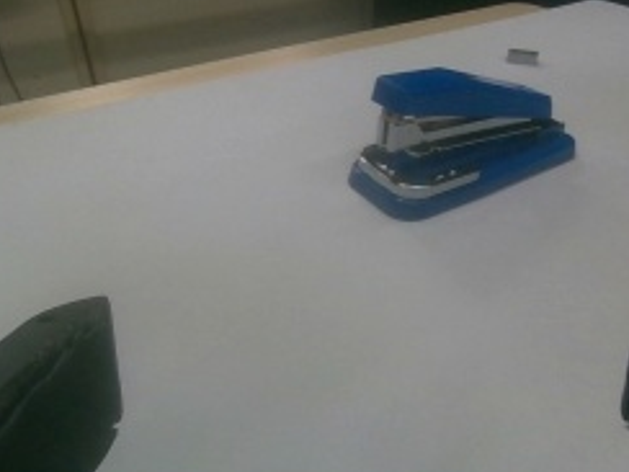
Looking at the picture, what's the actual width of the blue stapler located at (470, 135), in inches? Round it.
3 inches
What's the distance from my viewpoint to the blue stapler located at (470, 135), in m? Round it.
0.30 metres
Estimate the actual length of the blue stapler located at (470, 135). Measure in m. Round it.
0.11 metres
